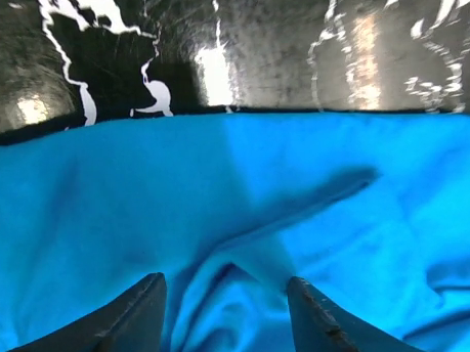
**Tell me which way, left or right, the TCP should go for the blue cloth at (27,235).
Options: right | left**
left

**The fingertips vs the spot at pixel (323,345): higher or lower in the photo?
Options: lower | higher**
higher

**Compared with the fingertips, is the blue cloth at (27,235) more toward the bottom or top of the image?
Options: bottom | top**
top

